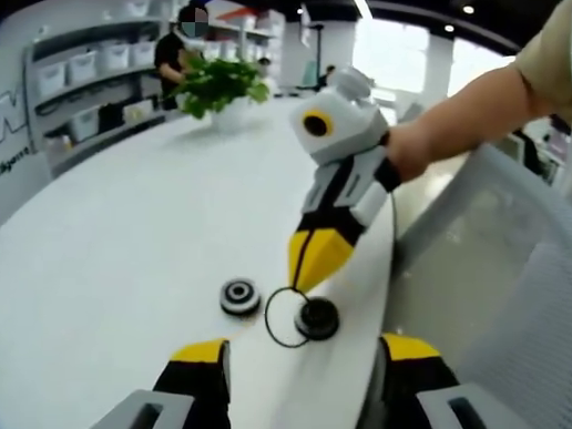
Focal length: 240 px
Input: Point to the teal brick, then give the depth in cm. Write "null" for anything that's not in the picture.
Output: null
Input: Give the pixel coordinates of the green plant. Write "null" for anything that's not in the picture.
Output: 220,82
